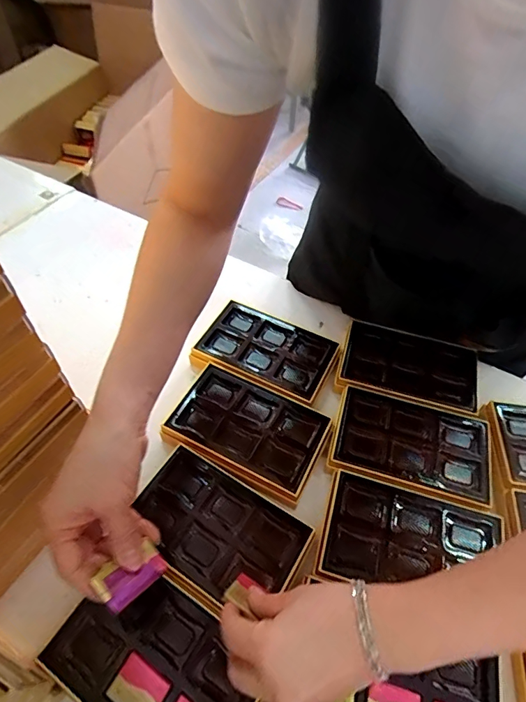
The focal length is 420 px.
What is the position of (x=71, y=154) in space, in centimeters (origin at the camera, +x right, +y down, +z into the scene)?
(-71.7, -73.6, 157.2)

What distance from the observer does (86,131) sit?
162.2cm

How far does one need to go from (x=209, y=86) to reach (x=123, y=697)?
0.43 metres

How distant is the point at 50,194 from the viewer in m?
0.76

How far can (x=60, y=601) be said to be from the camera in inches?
14.95

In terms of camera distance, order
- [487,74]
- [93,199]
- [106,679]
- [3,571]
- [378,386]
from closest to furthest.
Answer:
[487,74]
[106,679]
[3,571]
[378,386]
[93,199]

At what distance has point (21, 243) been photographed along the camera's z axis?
70.9 cm

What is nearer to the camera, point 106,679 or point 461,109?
point 461,109

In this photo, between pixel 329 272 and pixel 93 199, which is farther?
pixel 93 199

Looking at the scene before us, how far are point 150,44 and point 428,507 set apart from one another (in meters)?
2.13

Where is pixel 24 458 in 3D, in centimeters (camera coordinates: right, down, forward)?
(-18.5, 8.3, 32.6)

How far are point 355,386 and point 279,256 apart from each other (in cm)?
154.5

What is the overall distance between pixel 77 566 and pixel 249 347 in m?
0.31

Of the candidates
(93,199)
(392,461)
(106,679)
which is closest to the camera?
(106,679)

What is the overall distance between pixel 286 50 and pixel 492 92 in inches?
4.07

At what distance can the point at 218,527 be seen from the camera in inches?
15.79

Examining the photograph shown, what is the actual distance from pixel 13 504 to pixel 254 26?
36.5 cm

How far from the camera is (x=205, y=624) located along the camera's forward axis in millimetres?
357

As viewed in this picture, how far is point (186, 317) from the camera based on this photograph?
368 millimetres

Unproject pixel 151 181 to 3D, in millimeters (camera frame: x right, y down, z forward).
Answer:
(-412, -625, 1545)

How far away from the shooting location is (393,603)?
0.27 m

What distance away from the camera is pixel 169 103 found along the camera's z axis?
4.998 feet

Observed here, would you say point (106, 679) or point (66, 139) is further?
point (66, 139)
